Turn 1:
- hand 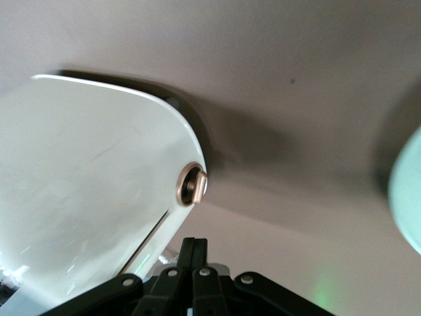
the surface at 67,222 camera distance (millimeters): 142
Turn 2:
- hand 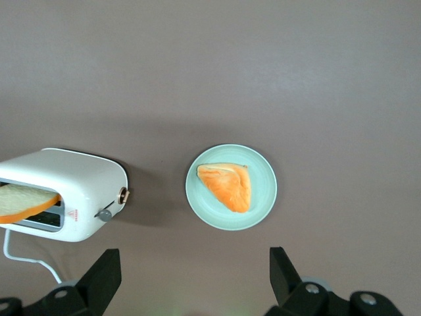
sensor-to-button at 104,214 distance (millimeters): 469
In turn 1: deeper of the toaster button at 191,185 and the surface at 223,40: toaster button at 191,185
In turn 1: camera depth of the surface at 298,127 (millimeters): 179
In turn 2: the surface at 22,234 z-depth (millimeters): 671
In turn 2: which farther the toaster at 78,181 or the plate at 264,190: plate
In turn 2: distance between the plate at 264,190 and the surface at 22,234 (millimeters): 646
